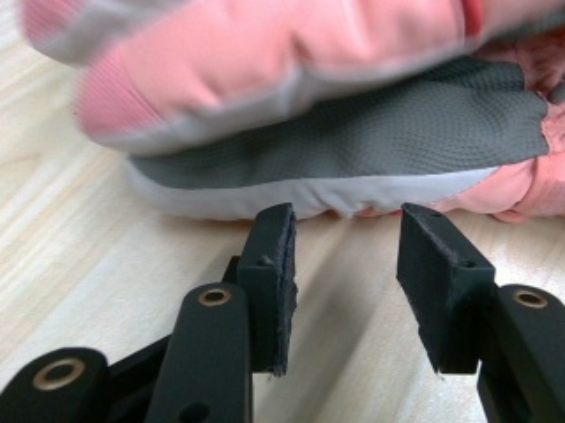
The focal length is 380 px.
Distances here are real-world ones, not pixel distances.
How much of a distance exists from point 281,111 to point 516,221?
10.1 centimetres

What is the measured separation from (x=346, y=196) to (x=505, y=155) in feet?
0.17

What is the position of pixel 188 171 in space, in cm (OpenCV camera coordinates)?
(-2.8, -1.2, 11.8)

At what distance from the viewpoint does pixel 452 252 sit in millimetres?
71

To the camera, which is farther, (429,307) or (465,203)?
(465,203)

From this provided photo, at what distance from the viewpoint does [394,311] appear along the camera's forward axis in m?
0.12

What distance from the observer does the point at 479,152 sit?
11.3cm

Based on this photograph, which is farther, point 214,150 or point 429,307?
point 214,150

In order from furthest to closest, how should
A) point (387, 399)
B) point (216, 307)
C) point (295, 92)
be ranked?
1. point (387, 399)
2. point (295, 92)
3. point (216, 307)

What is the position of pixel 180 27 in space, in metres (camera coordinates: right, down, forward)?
(-0.021, -0.038, 0.081)

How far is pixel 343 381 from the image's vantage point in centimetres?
11.4

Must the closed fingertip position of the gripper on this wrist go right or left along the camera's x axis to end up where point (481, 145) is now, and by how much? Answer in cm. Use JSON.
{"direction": "right", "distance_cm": 4.2}

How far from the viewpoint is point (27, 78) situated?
16.5cm

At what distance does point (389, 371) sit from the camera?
0.12m

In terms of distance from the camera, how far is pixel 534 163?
11.5 cm

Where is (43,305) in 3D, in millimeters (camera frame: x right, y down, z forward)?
(-74, 30, 126)

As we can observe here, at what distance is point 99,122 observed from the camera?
0.302ft

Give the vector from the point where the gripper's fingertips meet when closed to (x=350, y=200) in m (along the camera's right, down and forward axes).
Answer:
(0.002, -0.011, 0.007)

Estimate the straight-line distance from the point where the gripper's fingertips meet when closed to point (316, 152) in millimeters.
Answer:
28

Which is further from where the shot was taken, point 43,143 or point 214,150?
point 43,143

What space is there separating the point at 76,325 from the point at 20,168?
64mm

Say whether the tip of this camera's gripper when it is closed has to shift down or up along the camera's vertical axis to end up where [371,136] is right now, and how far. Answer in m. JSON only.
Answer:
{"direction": "up", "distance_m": 0.031}

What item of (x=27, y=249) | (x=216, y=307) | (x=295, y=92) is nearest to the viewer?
(x=216, y=307)

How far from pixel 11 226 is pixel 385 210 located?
0.13 metres

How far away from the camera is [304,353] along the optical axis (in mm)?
118

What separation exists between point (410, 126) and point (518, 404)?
81 millimetres

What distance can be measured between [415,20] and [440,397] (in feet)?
0.34
